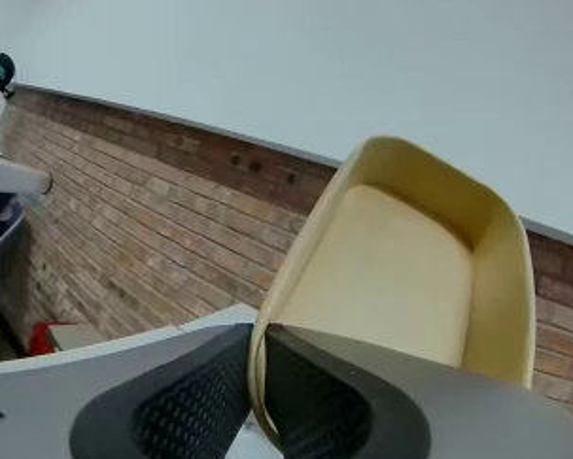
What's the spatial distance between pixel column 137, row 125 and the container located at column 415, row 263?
about 1.174 m

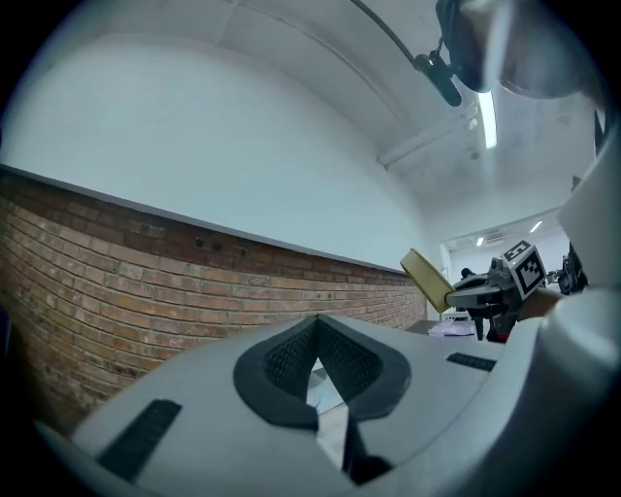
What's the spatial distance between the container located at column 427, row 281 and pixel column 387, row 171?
about 2.109 m

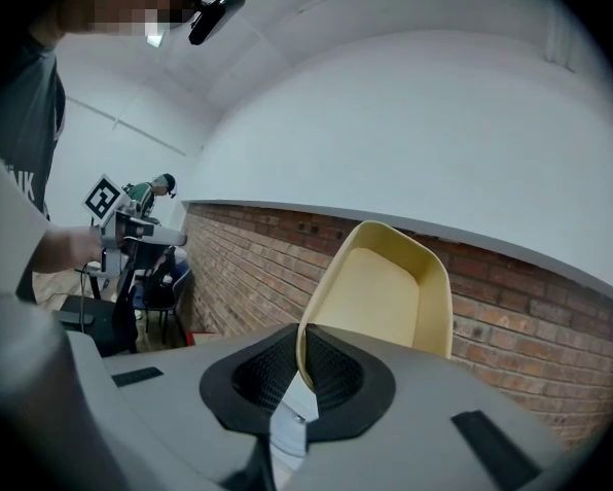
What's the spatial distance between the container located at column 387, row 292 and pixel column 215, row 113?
about 3.435 m

